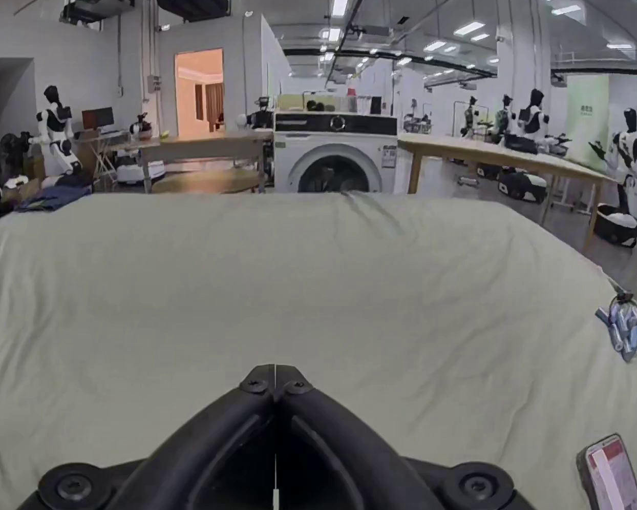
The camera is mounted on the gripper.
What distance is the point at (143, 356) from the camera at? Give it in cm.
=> Roughly 29.3 centimetres.
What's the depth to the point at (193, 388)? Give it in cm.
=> The camera is 26.8 centimetres from the point at (193, 388).
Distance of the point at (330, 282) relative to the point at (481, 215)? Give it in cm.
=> ~64.7 centimetres
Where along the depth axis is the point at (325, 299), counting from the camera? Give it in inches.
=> Maybe 16.9 inches.
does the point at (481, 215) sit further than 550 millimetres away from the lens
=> Yes.
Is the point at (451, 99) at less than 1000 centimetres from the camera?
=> Yes.
